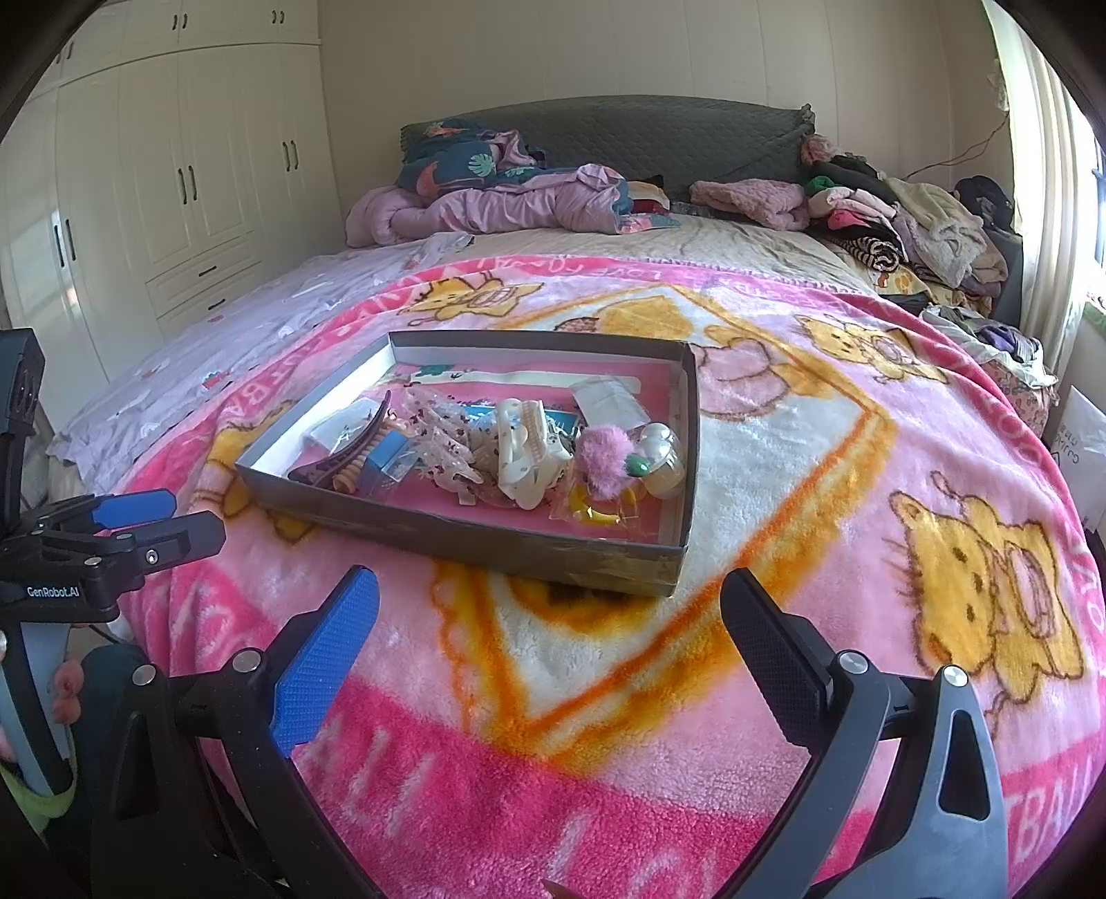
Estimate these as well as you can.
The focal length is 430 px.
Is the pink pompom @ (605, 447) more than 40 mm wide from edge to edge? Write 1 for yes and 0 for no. 0
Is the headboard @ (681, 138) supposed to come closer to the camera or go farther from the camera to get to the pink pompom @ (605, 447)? Closer
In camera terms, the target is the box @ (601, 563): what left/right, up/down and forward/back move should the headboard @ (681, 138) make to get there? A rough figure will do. Left: 583 mm, down: 1498 mm and back: 1291 mm
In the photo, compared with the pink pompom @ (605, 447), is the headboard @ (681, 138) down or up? Up
